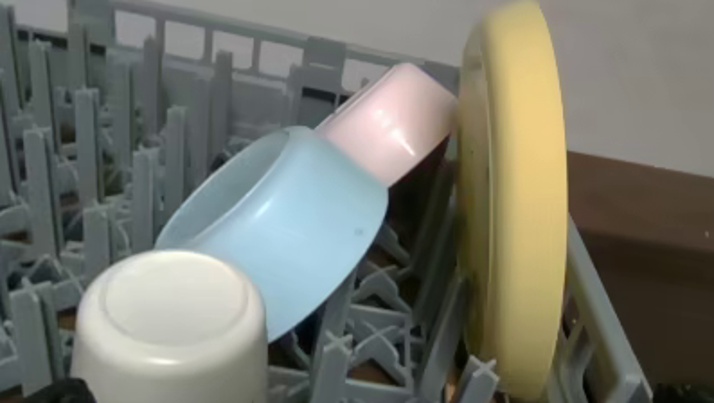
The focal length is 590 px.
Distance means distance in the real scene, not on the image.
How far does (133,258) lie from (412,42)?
0.446 metres

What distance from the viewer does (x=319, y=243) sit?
0.237m

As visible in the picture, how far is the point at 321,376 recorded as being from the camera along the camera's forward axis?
0.689 feet

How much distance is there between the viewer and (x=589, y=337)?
9.17 inches

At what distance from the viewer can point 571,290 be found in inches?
9.98

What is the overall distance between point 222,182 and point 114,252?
0.193ft

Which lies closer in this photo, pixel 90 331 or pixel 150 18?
pixel 90 331

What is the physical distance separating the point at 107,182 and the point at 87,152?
34mm

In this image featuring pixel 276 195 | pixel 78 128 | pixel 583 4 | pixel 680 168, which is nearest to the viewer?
pixel 276 195

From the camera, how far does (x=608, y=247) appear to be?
0.467 meters

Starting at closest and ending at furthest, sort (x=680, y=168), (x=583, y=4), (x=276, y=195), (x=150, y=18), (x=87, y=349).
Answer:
(x=87, y=349), (x=276, y=195), (x=150, y=18), (x=583, y=4), (x=680, y=168)

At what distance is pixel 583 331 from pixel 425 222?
155 millimetres

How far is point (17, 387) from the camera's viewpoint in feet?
0.854

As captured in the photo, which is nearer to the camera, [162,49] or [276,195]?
[276,195]

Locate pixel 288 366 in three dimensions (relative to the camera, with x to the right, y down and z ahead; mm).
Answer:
(-35, 84, 299)

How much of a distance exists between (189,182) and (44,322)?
0.202 metres

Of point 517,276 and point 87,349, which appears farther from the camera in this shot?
point 517,276

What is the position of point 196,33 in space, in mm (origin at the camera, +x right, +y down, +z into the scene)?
(-128, -135, 472)

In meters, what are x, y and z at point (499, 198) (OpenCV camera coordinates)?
(0.052, -0.001, 0.212)

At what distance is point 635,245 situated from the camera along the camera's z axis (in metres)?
0.474

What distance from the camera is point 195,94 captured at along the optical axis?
0.486 meters

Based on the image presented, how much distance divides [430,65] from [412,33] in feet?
0.372

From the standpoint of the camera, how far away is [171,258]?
0.197 m
